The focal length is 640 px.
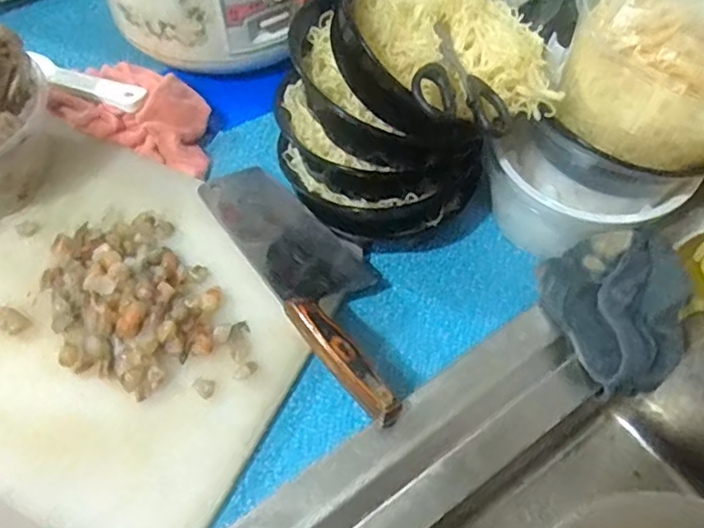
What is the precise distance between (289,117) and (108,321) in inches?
8.55

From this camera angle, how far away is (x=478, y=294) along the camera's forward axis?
55.9cm

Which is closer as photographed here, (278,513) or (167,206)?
(278,513)

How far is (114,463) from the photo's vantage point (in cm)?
45.5

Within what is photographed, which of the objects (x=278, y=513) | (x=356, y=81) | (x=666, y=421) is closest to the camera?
(x=278, y=513)

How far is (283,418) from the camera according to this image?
49.5 cm

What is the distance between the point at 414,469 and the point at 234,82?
453 millimetres

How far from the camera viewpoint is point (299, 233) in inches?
23.68

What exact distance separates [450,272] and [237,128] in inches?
10.62

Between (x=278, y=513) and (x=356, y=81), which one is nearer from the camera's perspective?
(x=278, y=513)

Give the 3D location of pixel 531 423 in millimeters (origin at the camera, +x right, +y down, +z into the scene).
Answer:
(125, 111, 448)

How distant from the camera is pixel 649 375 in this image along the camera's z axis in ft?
1.477

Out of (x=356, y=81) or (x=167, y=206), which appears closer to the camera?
(x=356, y=81)

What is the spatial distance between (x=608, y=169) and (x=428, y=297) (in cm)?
17.9

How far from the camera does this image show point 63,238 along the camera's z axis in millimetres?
555

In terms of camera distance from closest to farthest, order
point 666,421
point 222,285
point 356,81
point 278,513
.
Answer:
point 278,513 → point 356,81 → point 222,285 → point 666,421

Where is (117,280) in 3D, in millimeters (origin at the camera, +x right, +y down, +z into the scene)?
(-185, 13, 506)

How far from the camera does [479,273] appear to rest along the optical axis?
1.877 ft

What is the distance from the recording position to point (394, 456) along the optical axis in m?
0.433

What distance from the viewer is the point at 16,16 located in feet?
2.483

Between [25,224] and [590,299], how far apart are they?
48.1 centimetres

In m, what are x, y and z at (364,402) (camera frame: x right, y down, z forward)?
(0.008, 0.093, 0.434)

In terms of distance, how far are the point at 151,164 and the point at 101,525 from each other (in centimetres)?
33.2
